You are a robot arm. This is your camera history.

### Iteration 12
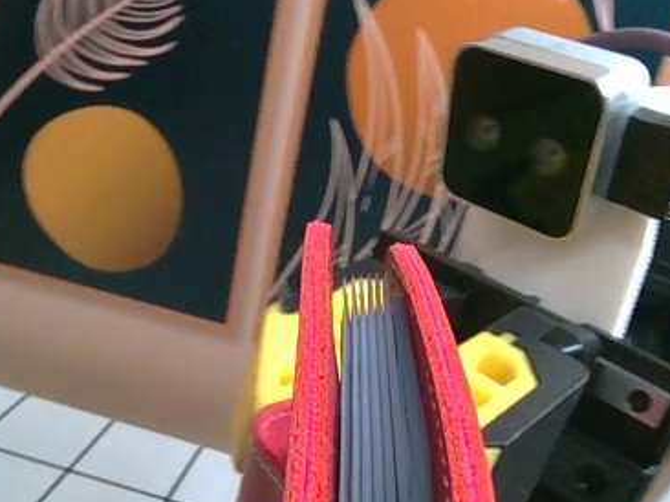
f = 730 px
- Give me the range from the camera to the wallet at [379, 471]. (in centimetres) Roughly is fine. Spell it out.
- seven centimetres
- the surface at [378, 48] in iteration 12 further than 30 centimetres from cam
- yes

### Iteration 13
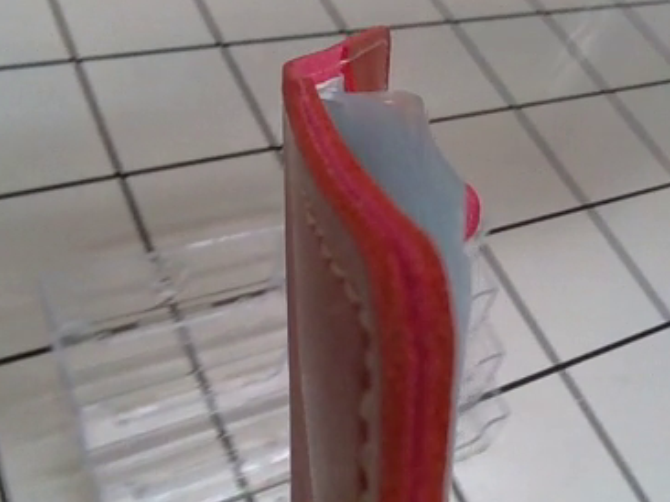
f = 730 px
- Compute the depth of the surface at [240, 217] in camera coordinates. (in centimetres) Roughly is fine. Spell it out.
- forty-three centimetres
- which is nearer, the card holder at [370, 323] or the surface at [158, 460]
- the card holder at [370, 323]
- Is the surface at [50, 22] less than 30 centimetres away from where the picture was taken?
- no

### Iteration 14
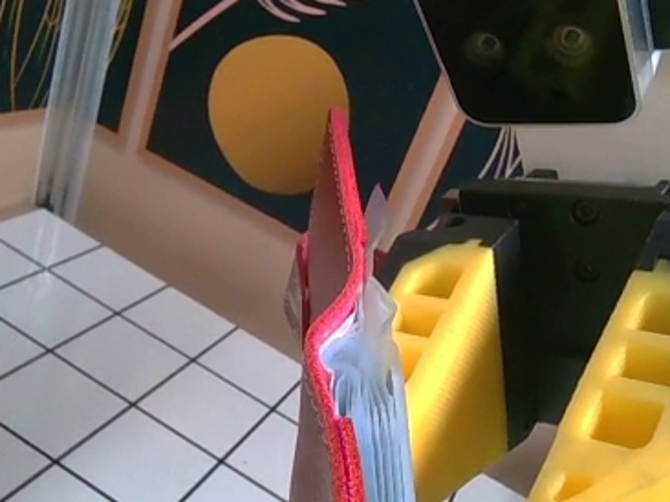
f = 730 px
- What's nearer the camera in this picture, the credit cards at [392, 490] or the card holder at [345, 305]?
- the credit cards
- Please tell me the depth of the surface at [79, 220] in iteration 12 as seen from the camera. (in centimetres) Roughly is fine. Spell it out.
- seventy-nine centimetres
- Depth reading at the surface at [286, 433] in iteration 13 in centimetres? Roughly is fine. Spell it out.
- thirty-six centimetres

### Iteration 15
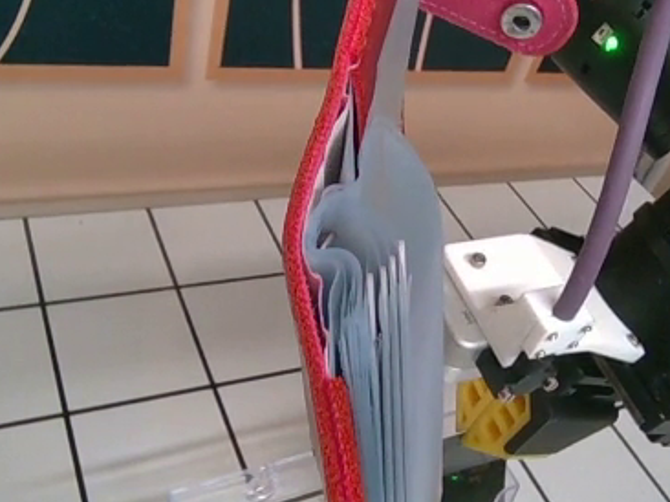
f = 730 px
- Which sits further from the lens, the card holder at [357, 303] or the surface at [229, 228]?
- the surface at [229, 228]
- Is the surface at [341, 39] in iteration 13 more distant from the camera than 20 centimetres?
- yes
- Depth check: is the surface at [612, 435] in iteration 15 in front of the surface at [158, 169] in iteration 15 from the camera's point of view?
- yes
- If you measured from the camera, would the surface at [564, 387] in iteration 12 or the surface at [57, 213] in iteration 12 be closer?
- the surface at [564, 387] in iteration 12
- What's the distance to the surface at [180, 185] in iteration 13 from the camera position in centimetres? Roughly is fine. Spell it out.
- forty-four centimetres
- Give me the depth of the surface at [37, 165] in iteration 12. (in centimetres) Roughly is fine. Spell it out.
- seventy-eight centimetres
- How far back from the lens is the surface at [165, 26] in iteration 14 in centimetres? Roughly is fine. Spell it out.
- eighty-five centimetres
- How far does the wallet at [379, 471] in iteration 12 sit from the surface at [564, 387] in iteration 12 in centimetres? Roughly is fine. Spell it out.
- nine centimetres
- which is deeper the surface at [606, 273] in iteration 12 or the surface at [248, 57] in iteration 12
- the surface at [248, 57] in iteration 12
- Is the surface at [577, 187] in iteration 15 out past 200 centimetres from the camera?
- no
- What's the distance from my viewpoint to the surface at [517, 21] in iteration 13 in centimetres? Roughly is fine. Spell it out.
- sixty-three centimetres
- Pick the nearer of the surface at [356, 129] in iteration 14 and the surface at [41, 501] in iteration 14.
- the surface at [41, 501] in iteration 14
